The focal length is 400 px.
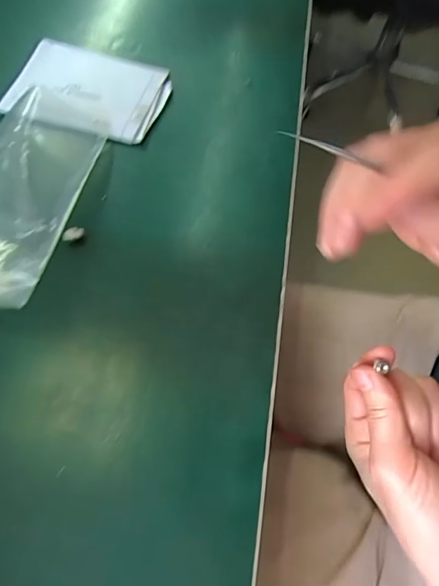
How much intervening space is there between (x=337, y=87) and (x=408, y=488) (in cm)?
135.0

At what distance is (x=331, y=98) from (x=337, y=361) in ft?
3.85

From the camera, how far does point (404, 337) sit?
1.252 ft

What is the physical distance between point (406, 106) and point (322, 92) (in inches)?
13.55

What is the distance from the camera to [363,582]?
29.5cm

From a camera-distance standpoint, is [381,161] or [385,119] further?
[385,119]

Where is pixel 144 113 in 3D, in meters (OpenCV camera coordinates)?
(-0.052, -0.127, 0.279)

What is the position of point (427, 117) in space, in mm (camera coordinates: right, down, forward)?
(741, -622, 1411)

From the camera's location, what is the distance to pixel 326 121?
136.1 cm

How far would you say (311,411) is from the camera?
15.50 inches

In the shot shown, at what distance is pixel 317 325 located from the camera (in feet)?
1.35

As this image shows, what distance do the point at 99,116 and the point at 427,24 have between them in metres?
1.01

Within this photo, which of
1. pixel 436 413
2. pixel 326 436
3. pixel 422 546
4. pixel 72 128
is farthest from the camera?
pixel 326 436

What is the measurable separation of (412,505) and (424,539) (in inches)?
0.58

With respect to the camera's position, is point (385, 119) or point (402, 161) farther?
point (385, 119)

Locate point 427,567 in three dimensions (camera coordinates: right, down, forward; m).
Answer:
(0.094, 0.124, 0.185)

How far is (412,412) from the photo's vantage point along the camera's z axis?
20.8cm

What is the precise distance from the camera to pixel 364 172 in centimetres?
15.9

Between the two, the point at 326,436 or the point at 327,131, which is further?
the point at 327,131

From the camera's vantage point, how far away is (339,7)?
3.061 feet

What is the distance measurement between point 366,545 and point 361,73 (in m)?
1.35

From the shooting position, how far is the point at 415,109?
4.535ft

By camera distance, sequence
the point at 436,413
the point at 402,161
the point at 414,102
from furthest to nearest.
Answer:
the point at 414,102
the point at 436,413
the point at 402,161
